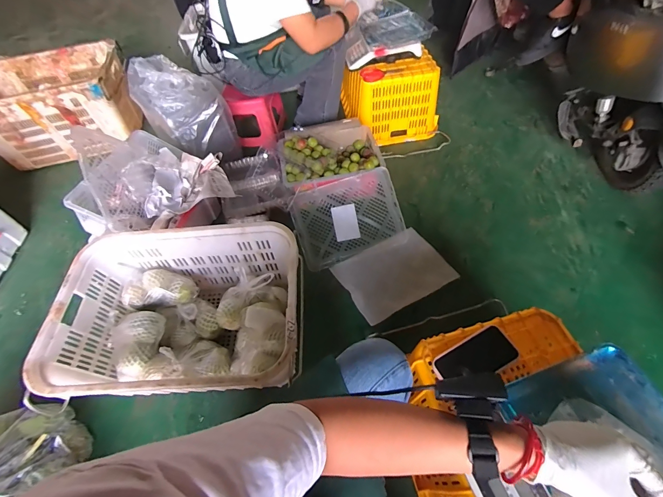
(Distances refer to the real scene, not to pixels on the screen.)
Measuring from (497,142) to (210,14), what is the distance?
130.8cm

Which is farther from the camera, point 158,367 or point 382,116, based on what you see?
point 382,116

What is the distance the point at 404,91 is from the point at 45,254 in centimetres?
166.1

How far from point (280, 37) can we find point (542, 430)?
1387 mm

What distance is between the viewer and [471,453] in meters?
0.307

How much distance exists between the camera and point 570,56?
1.233 meters

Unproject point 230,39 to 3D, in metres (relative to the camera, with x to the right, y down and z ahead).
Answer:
(-0.381, -0.790, 1.190)

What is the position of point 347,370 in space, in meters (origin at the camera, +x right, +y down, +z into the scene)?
(0.025, 0.196, 0.503)

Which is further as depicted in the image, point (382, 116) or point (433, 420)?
point (382, 116)

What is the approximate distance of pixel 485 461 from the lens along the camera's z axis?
0.306 meters

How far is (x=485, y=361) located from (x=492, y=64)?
1827mm

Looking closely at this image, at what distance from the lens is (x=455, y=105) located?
5.448 ft

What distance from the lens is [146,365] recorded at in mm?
840

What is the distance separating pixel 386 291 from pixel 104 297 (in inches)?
34.09

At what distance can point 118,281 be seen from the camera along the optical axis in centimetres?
96.9

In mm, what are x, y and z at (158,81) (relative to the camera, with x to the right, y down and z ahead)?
(-623, -601, 1134)

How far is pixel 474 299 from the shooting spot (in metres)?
1.010

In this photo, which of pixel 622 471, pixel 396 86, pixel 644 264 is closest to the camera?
pixel 622 471

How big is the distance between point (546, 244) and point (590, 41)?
2.511 feet

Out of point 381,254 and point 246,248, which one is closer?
point 246,248

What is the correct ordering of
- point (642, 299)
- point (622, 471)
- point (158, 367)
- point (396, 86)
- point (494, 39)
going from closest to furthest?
point (622, 471) < point (158, 367) < point (642, 299) < point (396, 86) < point (494, 39)

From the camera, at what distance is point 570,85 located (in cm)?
127.4

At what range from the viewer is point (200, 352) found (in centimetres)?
89.0
